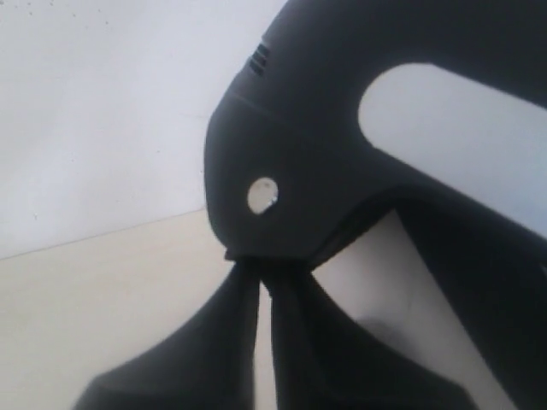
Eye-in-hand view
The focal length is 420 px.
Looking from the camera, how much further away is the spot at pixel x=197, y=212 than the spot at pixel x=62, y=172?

14.8cm.

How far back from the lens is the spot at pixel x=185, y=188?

59.7cm.

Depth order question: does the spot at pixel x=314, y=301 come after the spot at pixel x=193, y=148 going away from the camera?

No.

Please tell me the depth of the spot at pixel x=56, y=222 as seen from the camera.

51.7cm.

